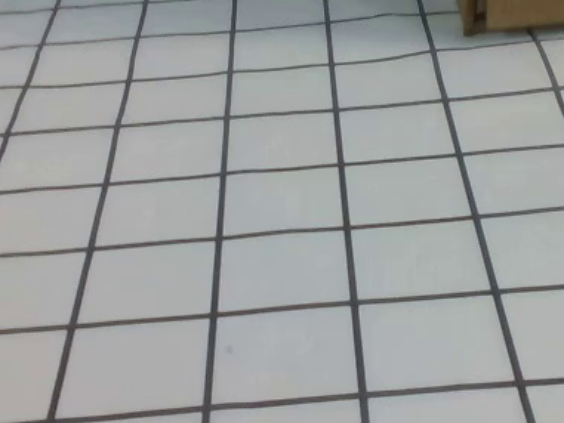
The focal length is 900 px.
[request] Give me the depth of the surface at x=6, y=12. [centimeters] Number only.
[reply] 44.2
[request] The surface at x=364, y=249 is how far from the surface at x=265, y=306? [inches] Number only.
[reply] 1.5
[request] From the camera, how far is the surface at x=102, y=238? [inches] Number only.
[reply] 11.9
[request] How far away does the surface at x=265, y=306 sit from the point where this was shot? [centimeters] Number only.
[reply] 26.7
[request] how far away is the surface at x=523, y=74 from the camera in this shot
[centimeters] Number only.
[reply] 34.6
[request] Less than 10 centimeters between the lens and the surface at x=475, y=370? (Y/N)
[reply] N
